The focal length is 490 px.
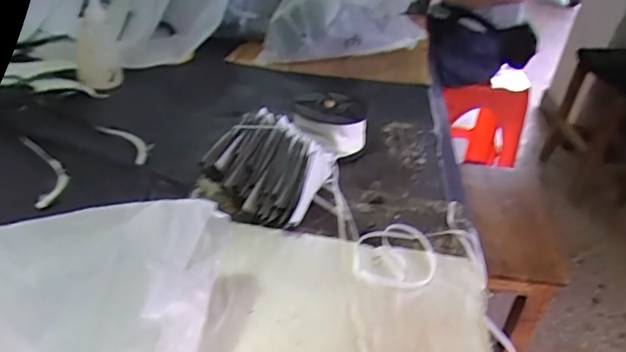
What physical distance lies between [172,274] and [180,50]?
624mm

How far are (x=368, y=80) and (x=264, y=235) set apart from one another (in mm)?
495

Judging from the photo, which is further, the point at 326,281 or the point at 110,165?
the point at 110,165

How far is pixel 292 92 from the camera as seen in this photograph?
79.5 cm

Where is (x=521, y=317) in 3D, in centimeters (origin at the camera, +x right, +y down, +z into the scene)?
(36.9, 25.2, 86.2)

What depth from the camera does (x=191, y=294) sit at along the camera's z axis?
13.85 inches

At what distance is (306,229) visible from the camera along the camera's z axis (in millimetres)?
483

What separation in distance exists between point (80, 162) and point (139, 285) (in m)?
0.348

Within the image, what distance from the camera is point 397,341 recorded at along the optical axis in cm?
37.9

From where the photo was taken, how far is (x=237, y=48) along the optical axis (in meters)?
0.927

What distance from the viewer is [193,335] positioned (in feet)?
1.057

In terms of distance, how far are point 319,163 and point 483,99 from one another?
1109 millimetres

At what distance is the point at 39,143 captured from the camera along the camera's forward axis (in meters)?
0.600

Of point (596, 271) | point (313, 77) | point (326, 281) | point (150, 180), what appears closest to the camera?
point (326, 281)

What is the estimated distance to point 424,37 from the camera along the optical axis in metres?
0.978

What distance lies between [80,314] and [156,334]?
0.141 feet

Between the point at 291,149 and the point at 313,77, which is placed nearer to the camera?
the point at 291,149

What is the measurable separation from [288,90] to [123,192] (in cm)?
35.6

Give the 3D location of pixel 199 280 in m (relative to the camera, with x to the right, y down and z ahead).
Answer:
(-0.085, 0.079, 0.365)

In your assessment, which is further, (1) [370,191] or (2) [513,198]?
(2) [513,198]

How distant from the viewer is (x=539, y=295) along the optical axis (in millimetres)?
831

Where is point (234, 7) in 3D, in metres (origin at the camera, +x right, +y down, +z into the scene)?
(-0.147, -0.314, 0.905)

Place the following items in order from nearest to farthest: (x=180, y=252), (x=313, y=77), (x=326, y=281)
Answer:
(x=180, y=252) < (x=326, y=281) < (x=313, y=77)
